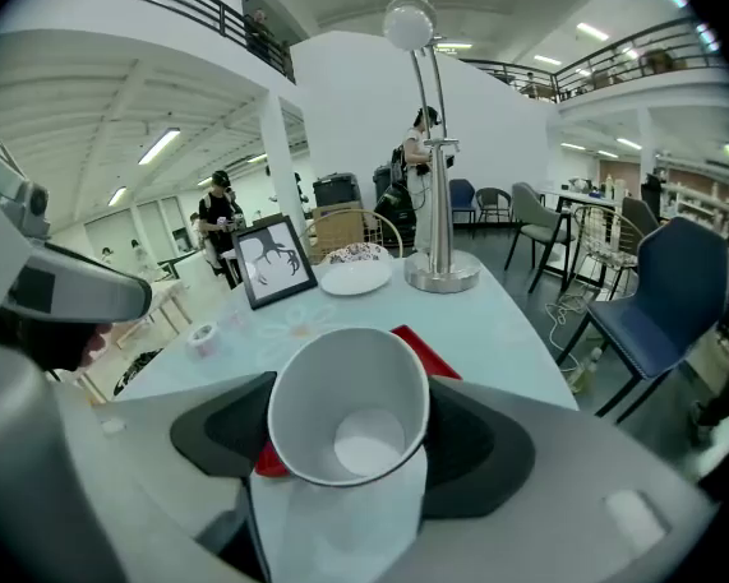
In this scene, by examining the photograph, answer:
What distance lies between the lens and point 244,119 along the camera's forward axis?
2.066m

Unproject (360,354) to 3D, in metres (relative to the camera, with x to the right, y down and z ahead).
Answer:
(-0.002, 0.032, 0.097)

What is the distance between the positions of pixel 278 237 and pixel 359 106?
2.991 metres

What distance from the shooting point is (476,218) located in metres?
2.621

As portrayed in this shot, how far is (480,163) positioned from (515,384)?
322.4cm

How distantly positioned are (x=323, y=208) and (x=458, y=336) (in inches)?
93.39

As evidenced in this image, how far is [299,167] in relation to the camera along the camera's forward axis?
3.539 meters

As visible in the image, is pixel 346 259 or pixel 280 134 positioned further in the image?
pixel 280 134

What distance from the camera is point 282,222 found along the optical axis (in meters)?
0.435

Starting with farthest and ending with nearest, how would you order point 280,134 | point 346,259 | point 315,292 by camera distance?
point 280,134, point 346,259, point 315,292

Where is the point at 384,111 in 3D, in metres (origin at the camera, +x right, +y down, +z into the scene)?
(0.330, -2.484, 2.075)

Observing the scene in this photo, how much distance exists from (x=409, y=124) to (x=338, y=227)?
5.882 feet

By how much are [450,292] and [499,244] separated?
2476 mm

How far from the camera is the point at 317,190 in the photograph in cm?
228.7

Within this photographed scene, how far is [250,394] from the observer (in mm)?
63

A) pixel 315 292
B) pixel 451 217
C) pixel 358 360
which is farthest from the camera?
pixel 315 292

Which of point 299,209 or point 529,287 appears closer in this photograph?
point 529,287

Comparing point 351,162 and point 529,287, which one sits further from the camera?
point 351,162

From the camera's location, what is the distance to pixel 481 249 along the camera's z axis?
207.8cm

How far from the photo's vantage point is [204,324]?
28.3 centimetres

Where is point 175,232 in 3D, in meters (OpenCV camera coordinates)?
(-4.845, -1.488, 3.542)

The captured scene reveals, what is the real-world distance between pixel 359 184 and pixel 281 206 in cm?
117.0

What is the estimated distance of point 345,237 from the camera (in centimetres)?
234.4
